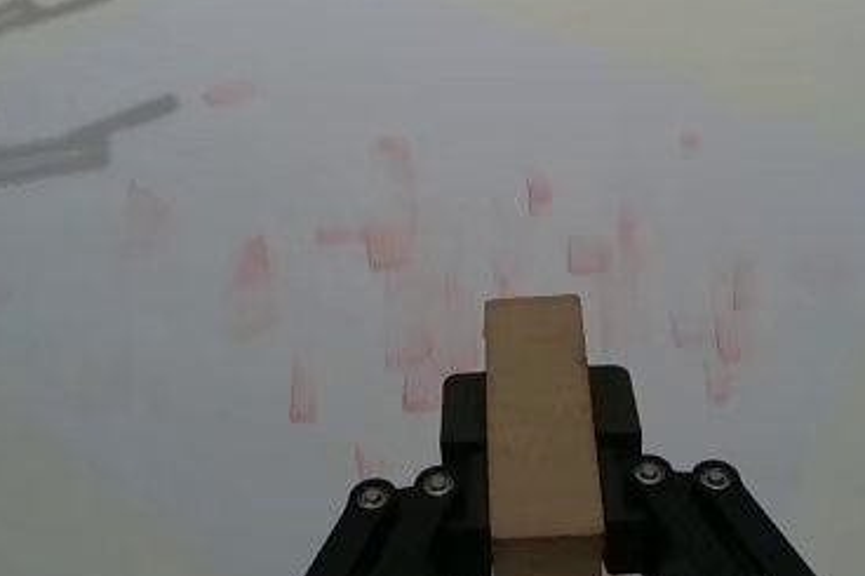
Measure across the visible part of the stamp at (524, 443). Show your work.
True size ≈ 1.8 cm
Opposite edges: (484, 446), (597, 440)
Size in the image = sqrt((597 - 484)^2 + (446 - 440)^2) = 113 px
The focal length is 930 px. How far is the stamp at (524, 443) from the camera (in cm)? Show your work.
Depth = focal length * true size / size in the image = 930 * 1.8 / 113 = 14.8 cm
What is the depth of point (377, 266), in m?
0.285
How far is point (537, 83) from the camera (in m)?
0.337
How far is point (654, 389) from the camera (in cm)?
25.0
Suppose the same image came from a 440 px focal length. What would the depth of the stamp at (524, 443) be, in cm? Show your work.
Depth = focal length * true size / size in the image = 440 * 1.8 / 113 = 7.0 cm
